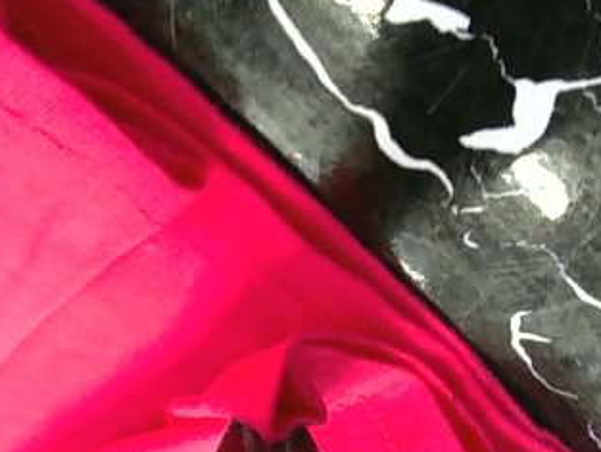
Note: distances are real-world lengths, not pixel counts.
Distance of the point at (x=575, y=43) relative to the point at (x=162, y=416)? Estimated: 14.4 cm.
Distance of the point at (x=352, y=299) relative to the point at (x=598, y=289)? Estimated: 4.3 cm.
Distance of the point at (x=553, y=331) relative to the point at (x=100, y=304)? Estimated: 9.8 cm.
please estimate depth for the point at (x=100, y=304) 17.0 cm from the camera.
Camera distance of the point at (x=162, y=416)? Roughly 20.0 cm from the viewpoint.
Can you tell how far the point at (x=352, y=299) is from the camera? Roughly 14.3 cm from the viewpoint.
